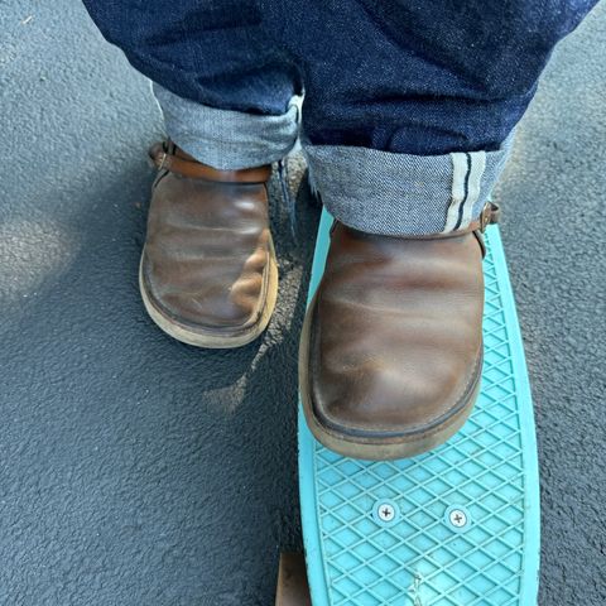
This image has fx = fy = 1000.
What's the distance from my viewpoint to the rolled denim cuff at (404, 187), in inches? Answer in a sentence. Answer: Seen from the camera, the rolled denim cuff at (404, 187) lies at a depth of 24.8 inches.
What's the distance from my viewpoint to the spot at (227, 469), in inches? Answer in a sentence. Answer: Seen from the camera, the spot at (227, 469) lies at a depth of 29.8 inches.
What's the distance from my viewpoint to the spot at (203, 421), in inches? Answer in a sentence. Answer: Seen from the camera, the spot at (203, 421) lies at a depth of 30.6 inches.
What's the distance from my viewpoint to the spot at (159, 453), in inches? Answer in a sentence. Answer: Seen from the camera, the spot at (159, 453) lies at a depth of 30.1 inches.
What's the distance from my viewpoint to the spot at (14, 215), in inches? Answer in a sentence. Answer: Seen from the camera, the spot at (14, 215) lies at a depth of 35.3 inches.
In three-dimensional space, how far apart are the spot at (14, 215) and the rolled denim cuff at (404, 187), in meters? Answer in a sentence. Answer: The spot at (14, 215) and the rolled denim cuff at (404, 187) sit about 0.420 meters from each other.
